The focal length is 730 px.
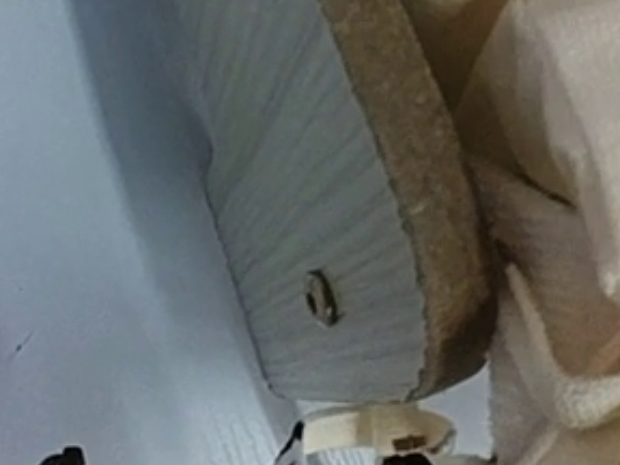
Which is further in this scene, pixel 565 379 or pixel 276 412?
pixel 276 412

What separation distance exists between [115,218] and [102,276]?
0.066 feet

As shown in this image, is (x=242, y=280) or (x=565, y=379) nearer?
(x=565, y=379)

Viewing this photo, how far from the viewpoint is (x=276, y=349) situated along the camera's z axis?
0.211 meters

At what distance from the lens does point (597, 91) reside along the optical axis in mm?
87

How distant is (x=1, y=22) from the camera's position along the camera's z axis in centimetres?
24.2

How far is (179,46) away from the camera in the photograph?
0.256m

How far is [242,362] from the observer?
239 millimetres

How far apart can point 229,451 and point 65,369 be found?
0.059 meters

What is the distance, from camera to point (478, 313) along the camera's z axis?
0.327ft

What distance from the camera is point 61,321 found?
0.228m

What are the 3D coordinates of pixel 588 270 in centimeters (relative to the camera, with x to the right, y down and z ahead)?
(3.4, 0.5, 8.6)

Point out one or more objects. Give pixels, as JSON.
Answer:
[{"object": "cream tie strap", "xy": [360, 440]}, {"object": "rounded end board", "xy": [244, 108]}]

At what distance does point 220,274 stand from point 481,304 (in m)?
0.154

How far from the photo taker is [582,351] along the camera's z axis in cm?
8.7

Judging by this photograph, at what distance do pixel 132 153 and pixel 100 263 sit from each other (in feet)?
0.130

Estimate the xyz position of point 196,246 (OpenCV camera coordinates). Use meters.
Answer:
(-0.038, 0.005, 0.244)
